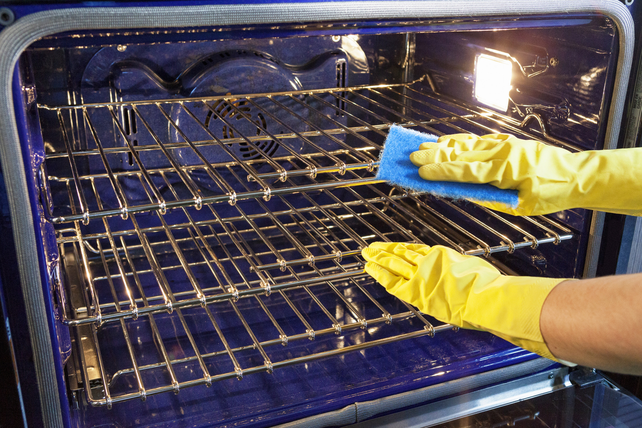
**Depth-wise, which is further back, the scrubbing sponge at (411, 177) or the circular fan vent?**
circular fan vent

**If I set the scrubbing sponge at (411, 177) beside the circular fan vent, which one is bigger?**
scrubbing sponge

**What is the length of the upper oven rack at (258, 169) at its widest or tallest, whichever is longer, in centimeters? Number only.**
68.8

